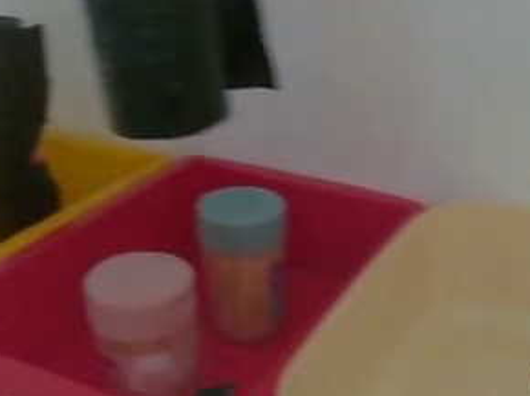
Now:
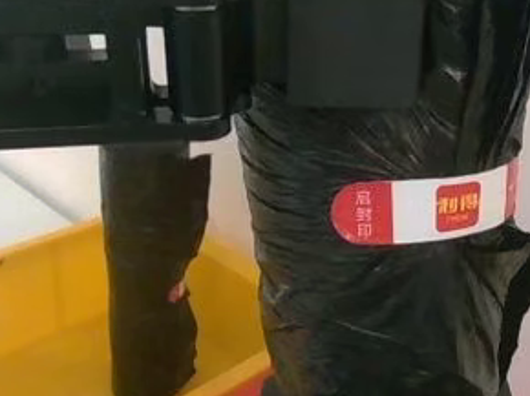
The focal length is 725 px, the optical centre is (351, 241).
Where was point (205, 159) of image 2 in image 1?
[38, 29]
